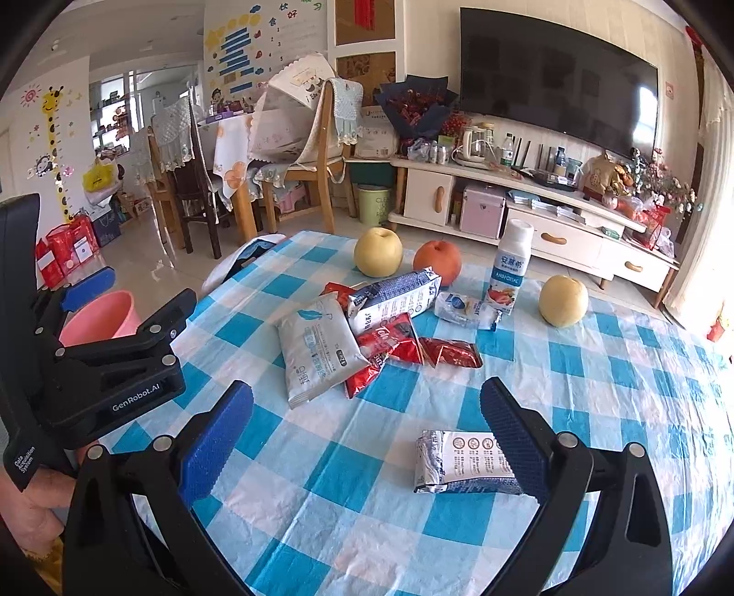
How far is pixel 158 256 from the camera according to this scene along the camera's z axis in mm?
1604

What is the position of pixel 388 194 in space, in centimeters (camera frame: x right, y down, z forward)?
(11.3, -64.0, 157.3)

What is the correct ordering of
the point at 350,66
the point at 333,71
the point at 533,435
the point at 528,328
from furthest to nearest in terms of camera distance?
the point at 350,66 > the point at 333,71 > the point at 528,328 > the point at 533,435

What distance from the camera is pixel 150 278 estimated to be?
4.492 ft

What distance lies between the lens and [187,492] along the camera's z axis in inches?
2.08

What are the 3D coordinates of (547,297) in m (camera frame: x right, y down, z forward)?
(0.264, -0.009, 0.358)

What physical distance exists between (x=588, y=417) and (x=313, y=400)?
0.325 metres

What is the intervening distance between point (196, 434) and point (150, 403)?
0.052 metres

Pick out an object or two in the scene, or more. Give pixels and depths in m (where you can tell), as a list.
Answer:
- flattened silver wrapper (464, 461): 0.205 m
- checked tablecloth (597, 367): 0.295 m
- pink bucket (101, 317)
- crushed carton (395, 298): 0.340 m

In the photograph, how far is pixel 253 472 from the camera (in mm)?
215

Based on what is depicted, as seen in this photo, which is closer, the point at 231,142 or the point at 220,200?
the point at 231,142

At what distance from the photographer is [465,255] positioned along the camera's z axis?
1.405m

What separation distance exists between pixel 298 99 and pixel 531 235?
1279mm

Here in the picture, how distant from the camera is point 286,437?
0.249 metres

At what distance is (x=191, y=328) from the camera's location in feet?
1.198

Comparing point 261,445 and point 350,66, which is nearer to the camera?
point 261,445

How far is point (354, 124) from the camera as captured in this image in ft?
4.389

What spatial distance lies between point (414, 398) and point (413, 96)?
61.31 inches
